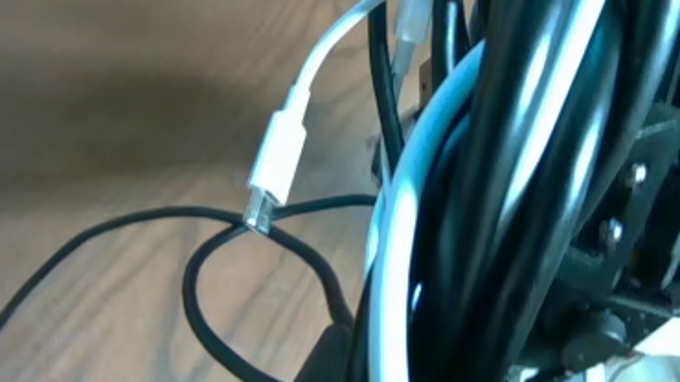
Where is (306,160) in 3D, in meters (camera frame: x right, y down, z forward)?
(-0.025, -0.024, 0.466)

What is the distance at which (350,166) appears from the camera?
494mm

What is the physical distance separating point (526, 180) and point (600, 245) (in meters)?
0.147

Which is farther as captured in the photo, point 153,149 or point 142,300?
point 153,149

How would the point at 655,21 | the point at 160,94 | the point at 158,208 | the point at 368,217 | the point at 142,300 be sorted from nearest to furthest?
1. the point at 655,21
2. the point at 142,300
3. the point at 158,208
4. the point at 160,94
5. the point at 368,217

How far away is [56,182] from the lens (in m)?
0.344

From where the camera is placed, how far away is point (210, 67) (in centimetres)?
44.4

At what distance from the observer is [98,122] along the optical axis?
37.4 cm

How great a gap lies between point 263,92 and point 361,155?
9.9cm

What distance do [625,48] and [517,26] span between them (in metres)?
0.013

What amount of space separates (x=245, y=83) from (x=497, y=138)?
1.352 ft

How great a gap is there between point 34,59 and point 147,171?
0.093m

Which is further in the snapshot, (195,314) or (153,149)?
(153,149)

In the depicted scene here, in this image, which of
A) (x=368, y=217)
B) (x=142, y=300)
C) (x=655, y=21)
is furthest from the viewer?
(x=368, y=217)

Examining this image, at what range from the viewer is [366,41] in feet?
1.877

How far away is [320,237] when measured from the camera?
44.5 cm

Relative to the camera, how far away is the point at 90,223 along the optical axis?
348 mm

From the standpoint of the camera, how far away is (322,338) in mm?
89

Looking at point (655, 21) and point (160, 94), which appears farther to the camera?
point (160, 94)

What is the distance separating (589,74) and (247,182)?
1.219 feet

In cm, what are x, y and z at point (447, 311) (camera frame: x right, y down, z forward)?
(1.2, 1.3, 6.8)

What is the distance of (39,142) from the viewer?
0.347m

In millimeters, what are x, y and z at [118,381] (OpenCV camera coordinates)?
(-114, 98, 326)
